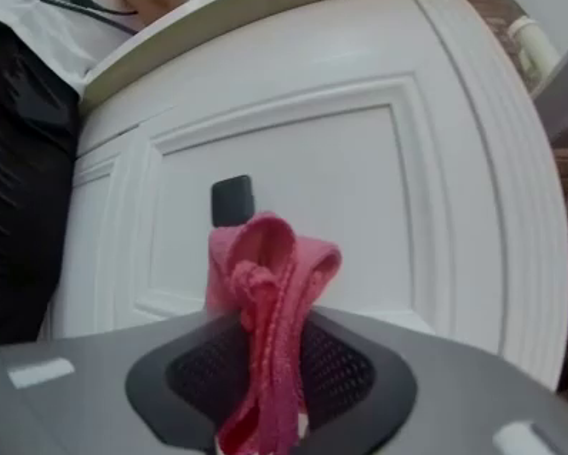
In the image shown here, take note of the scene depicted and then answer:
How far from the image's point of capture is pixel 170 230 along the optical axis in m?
0.16

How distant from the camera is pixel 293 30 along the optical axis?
0.14 meters

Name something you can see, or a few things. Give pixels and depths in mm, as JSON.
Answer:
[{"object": "cloth", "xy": [269, 323], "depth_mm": 87}, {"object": "knob", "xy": [230, 198], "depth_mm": 125}]

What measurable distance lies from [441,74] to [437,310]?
14.1 centimetres

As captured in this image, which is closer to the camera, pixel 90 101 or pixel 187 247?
pixel 187 247

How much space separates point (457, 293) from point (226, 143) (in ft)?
0.57

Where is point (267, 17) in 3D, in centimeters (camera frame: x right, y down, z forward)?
(-1.5, -21.1, 15.7)

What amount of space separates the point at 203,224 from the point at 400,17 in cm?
22.6

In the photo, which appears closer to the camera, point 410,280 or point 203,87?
point 410,280

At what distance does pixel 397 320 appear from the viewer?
102 millimetres

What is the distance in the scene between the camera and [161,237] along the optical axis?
0.16 metres

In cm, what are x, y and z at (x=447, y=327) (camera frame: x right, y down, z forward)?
(8.2, 5.3, 9.2)

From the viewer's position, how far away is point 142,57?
0.624 feet

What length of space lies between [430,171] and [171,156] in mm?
195

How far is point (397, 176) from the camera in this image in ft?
0.36

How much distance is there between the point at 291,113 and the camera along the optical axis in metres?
0.13

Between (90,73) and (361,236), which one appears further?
(90,73)

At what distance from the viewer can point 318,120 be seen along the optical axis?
0.420 feet
